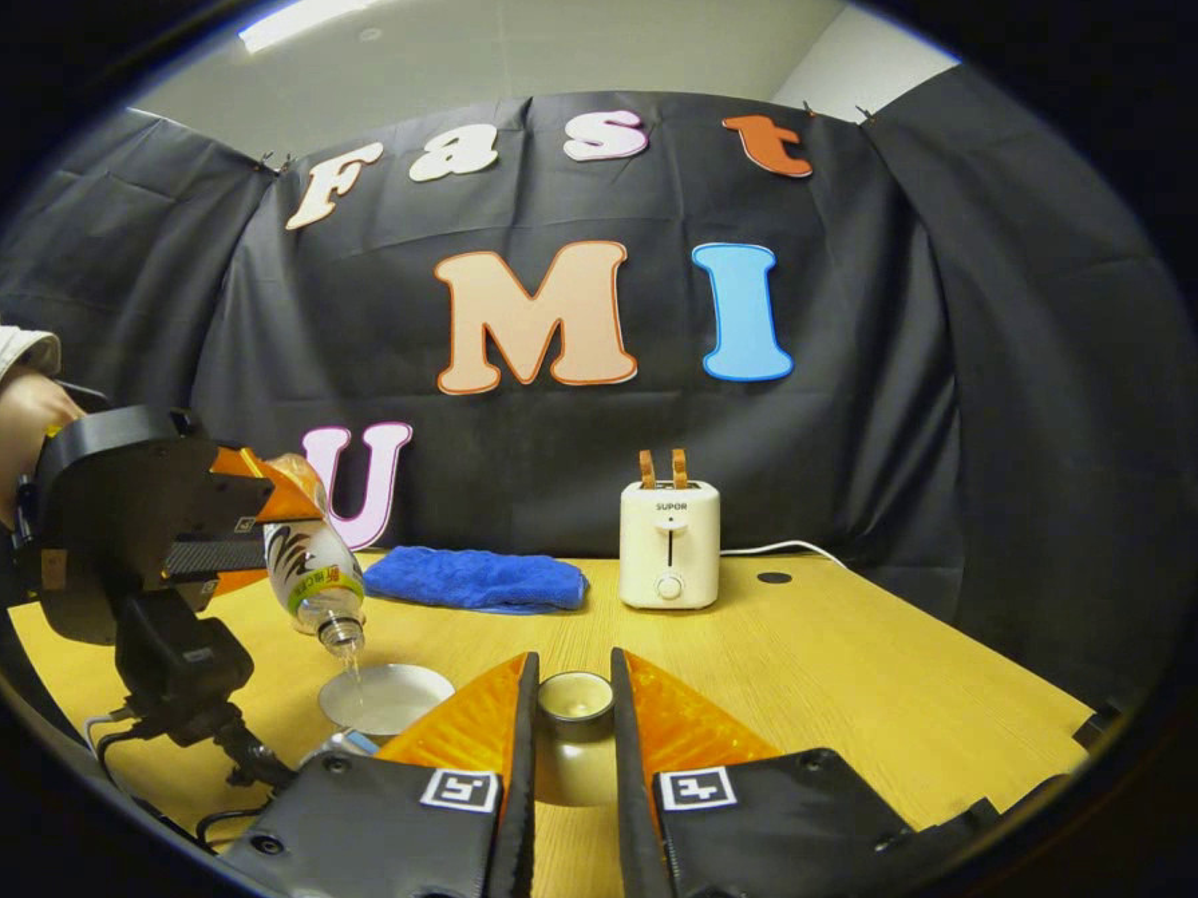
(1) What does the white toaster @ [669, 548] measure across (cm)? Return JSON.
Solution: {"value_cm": 12.4}
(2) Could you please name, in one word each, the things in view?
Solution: Toaster, bread, cloth, bottle, bowl, table, curtain, letters, grippers, hand, cable
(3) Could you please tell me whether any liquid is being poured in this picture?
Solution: Yes, from a bottle.
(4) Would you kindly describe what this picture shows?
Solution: A hand-held gripper pours clear liquid from a bottle into a metal bowl on a wooden table, while another gripper in front is around a small container, with a toaster, a blue cloth and a black curtain with large letters behind.
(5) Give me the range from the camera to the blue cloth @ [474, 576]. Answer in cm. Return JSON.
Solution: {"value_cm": 60.1}
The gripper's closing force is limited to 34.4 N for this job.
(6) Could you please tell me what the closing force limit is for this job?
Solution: 34.4 N
